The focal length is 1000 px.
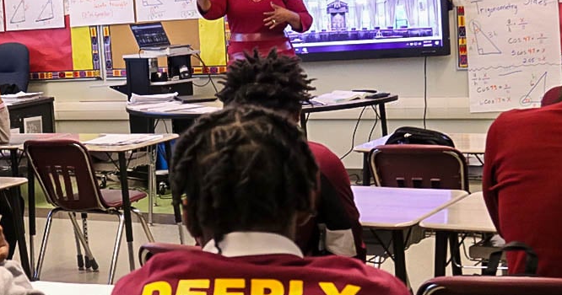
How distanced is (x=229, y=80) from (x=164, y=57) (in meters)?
4.42

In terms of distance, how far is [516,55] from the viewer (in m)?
6.61

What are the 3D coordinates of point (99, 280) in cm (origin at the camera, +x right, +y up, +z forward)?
(-89, -66, 490)

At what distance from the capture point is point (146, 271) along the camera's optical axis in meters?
1.41

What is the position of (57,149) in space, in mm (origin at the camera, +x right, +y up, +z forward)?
(-988, -9, 4394)

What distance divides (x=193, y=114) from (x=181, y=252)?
13.2ft

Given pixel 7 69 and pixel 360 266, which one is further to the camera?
pixel 7 69

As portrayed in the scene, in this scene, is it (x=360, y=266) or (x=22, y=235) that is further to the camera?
(x=22, y=235)

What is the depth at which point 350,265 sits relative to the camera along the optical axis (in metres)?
1.34

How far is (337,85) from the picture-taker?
7157 mm

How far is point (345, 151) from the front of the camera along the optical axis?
727cm

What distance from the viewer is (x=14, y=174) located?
17.1 ft

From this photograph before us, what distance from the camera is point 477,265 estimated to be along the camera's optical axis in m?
3.96

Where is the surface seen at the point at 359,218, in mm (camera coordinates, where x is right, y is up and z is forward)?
(218, -198, 2798)

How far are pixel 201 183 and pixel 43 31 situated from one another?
279 inches

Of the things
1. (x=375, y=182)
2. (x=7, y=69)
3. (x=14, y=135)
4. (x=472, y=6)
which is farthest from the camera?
(x=7, y=69)

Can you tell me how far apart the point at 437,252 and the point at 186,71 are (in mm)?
4206

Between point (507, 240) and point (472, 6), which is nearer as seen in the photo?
point (507, 240)

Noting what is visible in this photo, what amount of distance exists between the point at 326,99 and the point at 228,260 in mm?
4107

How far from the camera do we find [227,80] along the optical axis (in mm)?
2735

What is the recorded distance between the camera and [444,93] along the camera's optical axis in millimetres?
6873

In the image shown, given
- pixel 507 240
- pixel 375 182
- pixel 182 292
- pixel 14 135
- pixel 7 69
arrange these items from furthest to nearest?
pixel 7 69 → pixel 14 135 → pixel 375 182 → pixel 507 240 → pixel 182 292

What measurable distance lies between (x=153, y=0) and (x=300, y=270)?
6.56 m
